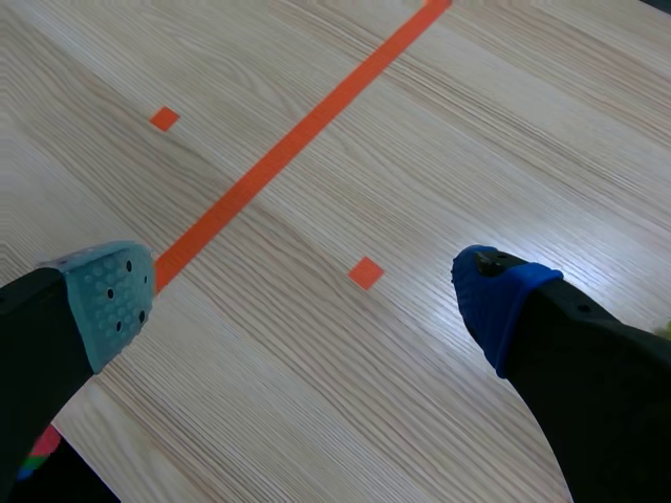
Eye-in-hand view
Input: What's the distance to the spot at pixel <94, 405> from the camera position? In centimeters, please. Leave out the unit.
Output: 27
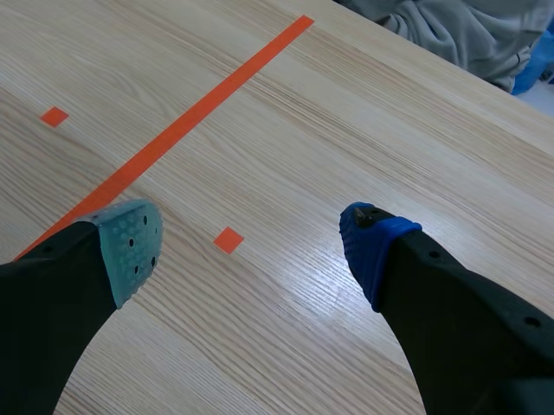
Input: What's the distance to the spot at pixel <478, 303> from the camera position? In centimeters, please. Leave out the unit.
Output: 7
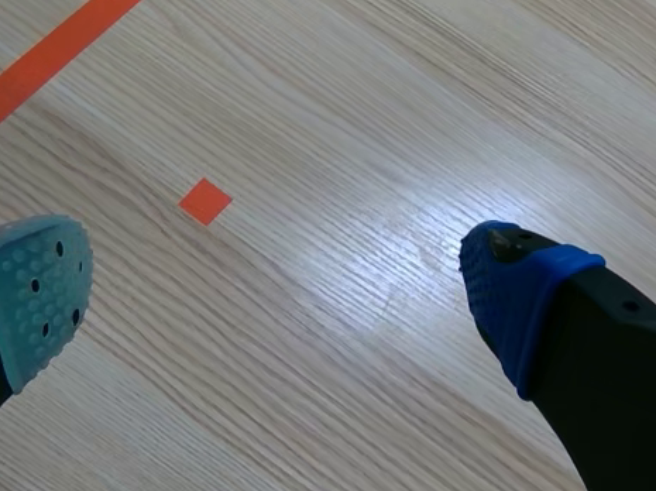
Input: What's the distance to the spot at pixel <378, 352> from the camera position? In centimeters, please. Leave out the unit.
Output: 28
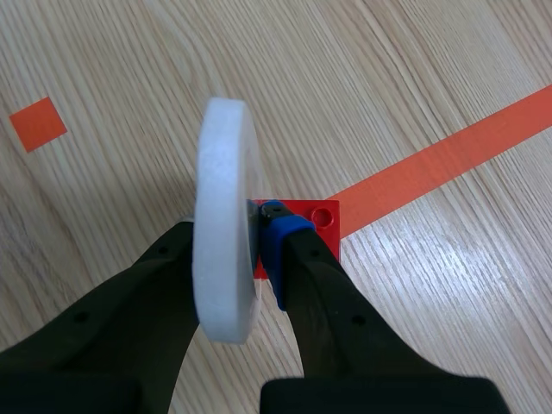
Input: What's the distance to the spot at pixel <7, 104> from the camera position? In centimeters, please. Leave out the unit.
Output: 16
